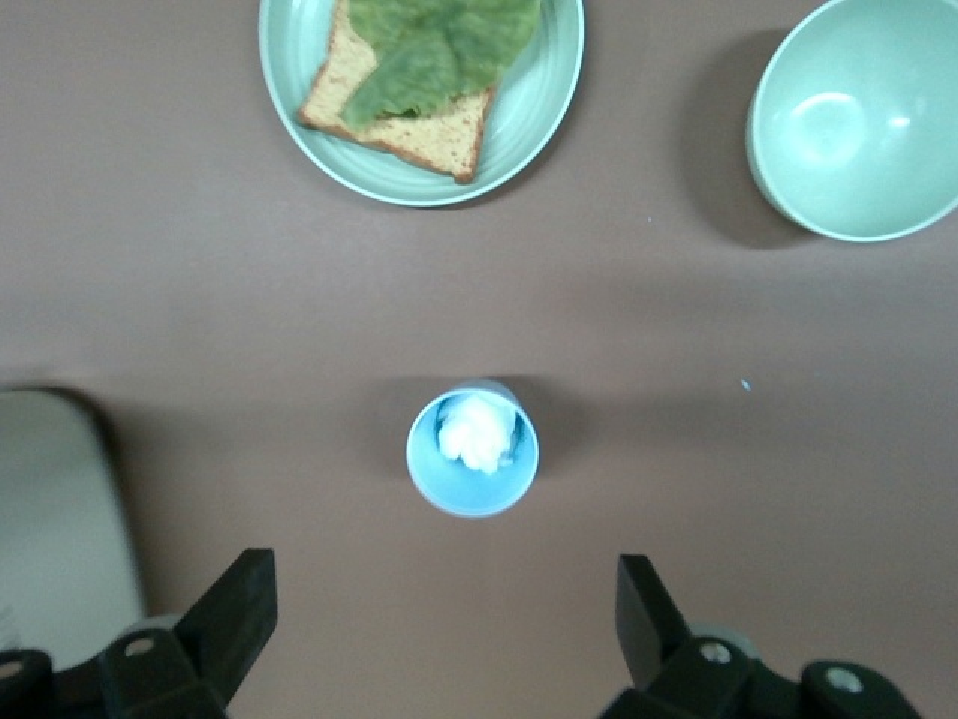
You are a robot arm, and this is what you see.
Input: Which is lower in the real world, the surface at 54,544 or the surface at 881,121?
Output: The surface at 881,121
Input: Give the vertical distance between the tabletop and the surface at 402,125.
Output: 2.7 centimeters
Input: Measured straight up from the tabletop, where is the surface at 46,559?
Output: 8.7 centimeters
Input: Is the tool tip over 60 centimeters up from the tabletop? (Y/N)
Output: N
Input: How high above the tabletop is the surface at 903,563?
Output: 0.0 centimeters
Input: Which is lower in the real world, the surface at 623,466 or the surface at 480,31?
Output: The surface at 623,466
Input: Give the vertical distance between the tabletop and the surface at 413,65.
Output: 4.2 centimeters
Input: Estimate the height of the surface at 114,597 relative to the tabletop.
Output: 4.2 centimeters
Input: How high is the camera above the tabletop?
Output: 40.5 centimeters
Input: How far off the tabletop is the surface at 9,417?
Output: 6.2 centimeters
